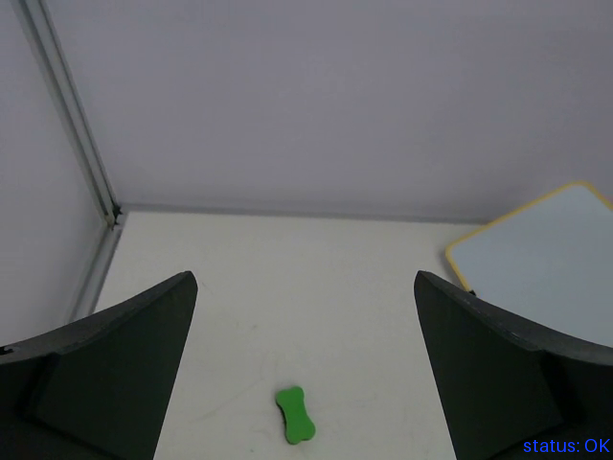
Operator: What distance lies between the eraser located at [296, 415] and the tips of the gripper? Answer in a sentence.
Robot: Distance is 17.3 inches.
